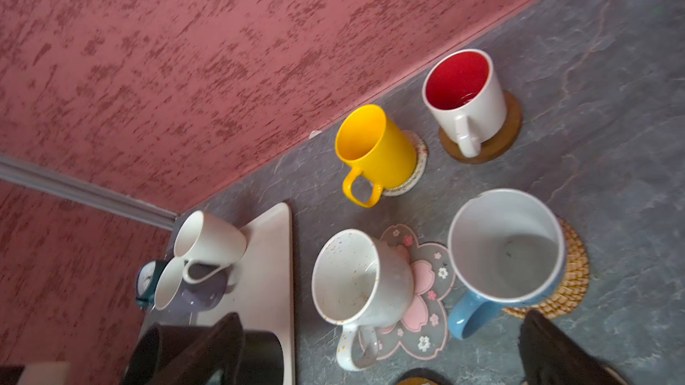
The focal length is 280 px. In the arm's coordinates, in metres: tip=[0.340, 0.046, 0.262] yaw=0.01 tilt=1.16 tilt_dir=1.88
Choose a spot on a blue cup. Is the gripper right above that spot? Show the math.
Blue cup: at (505, 247)
Going straight down, the gripper lands at: (525, 357)
Offset right in the image ≈ 0.011 m (as if seen from straight overhead; perspective puts the point's pixel left of the landing spot)
Offset up in the image ≈ 0.092 m
Image right, in the arm's axes = (cos(yaw), sin(yaw)) = (cos(0.01), sin(0.01)) = (1.000, 0.010)
Image up, in the arm's axes = (-sin(yaw), cos(yaw)) = (-0.010, 1.000)
Move = offset right × image right + offset up × image up = 0.011 × (1.000, 0.010) + 0.092 × (-0.010, 1.000) = (0.010, 0.092) m
Goal = tip + move = (0.340, 0.046) + (0.010, 0.092) = (0.350, 0.138) m
Length of the move = √(0.010² + 0.092²) = 0.093 m
Lined up (within 0.02 m)? 0.093 ≥ 0.02, so no
